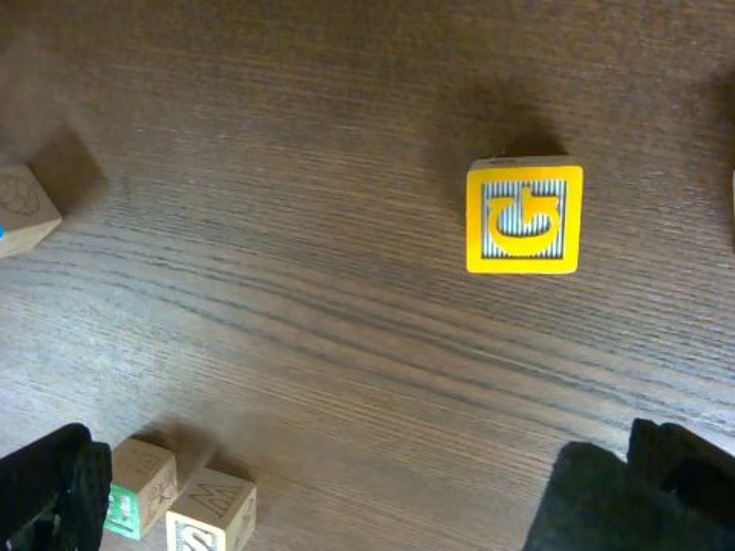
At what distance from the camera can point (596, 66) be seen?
5.95 inches

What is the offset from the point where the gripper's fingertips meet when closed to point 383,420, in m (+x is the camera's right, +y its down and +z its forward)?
(0.012, 0.026, 0.115)

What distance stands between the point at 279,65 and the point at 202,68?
0.03m

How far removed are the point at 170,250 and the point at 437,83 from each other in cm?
12.9

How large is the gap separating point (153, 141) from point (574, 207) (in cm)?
15.9

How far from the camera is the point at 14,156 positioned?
0.22m

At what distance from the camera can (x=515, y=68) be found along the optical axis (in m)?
0.16

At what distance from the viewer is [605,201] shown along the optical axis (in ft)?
0.53

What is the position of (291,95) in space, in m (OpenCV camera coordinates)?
(-0.027, -0.065, 0.177)

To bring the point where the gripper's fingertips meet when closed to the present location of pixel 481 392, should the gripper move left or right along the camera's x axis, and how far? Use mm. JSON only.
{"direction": "right", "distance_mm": 49}

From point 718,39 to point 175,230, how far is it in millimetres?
196

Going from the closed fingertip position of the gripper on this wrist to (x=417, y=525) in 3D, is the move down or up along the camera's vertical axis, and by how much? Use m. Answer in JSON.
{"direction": "down", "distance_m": 0.077}

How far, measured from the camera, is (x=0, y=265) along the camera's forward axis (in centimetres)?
24.1

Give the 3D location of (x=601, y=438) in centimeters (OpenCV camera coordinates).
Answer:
(8.6, 6.0, 18.7)

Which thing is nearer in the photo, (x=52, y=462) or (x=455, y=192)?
(x=52, y=462)

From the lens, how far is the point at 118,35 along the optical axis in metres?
0.19

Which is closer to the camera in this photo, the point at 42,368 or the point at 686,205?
the point at 686,205

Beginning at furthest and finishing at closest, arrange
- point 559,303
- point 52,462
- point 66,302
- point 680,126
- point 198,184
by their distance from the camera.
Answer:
1. point 66,302
2. point 198,184
3. point 559,303
4. point 680,126
5. point 52,462

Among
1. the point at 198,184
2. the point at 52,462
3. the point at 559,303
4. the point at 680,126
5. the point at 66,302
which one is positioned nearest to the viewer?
the point at 52,462

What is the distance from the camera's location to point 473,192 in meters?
0.14

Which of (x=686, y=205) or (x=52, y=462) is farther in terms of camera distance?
(x=686, y=205)

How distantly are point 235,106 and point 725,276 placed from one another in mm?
175

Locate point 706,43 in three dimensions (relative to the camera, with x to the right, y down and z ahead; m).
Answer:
(0.095, -0.065, 0.143)

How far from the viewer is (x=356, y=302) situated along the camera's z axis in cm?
19.6

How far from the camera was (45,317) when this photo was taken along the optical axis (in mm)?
243

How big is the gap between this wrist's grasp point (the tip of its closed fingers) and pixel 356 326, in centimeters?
10.5

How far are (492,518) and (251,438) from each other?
11.2 centimetres
